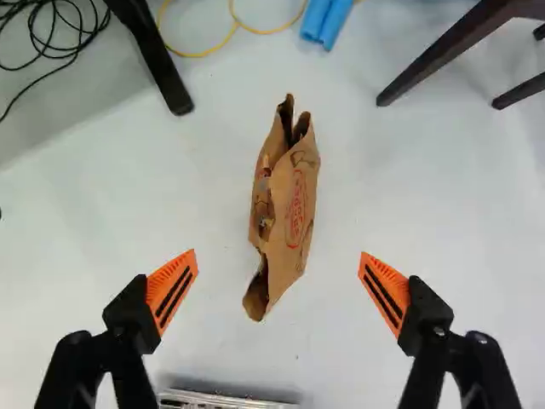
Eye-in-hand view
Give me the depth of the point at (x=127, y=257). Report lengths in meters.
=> 0.630
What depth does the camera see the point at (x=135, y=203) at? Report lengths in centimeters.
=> 62.2
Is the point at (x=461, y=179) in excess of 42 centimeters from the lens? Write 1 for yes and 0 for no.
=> 1
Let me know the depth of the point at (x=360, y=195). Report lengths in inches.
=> 26.3
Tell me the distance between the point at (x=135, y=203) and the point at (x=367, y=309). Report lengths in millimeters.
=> 828
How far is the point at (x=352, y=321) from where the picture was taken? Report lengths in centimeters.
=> 69.4
